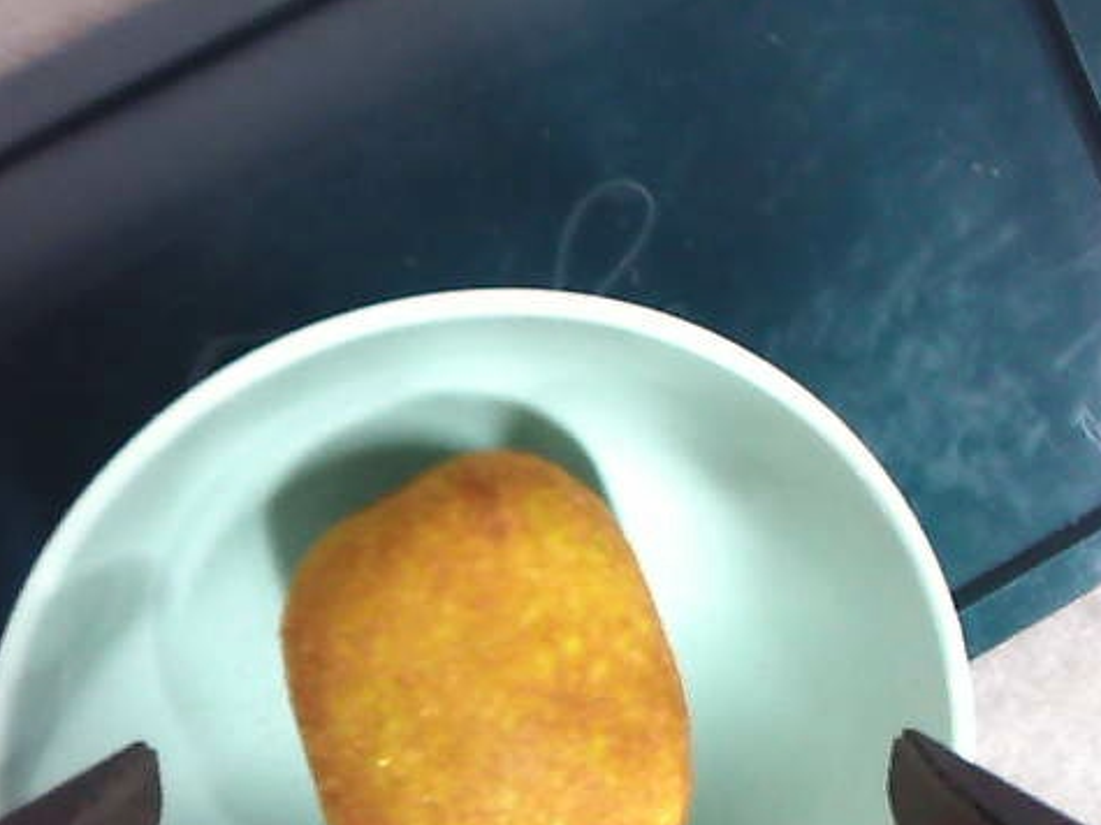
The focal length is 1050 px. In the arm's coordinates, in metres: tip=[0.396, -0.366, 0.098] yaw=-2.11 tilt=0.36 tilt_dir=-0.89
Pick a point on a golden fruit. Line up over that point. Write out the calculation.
Golden fruit: pixel (483, 698)
Going straight down, the gripper lands at: (519, 730)
Error right in the picture ≈ -0.005 m
Error up in the picture ≈ 0.005 m
Picture right, in the arm's axes = (cos(yaw), sin(yaw)) = (cos(-2.11), sin(-2.11)) = (-0.513, -0.858)
Picture up, in the arm's axes = (-sin(yaw), cos(yaw)) = (0.858, -0.513)
Move = error right * picture right + error up * picture up = -0.005 * (-0.513, -0.858) + 0.005 * (0.858, -0.513) = (0.007, 0.002) m
Goal = tip + move = (0.396, -0.366) + (0.007, 0.002) = (0.403, -0.364) m
Distance to move = sqrt(0.007^2 + 0.002^2) = 0.007 m
Lined up before the move (within 0.02 m)? 0.007 < 0.02, so yes
